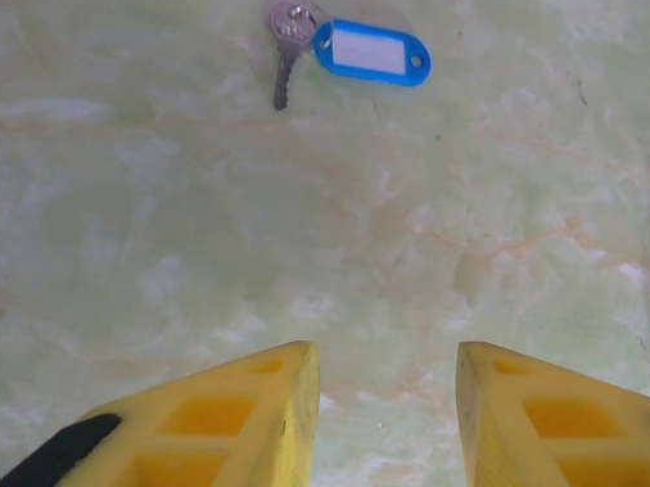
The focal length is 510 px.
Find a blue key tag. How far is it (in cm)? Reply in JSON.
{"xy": [351, 49], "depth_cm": 19.0}
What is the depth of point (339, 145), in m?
0.187
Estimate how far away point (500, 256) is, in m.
0.204
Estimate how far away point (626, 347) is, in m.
0.219
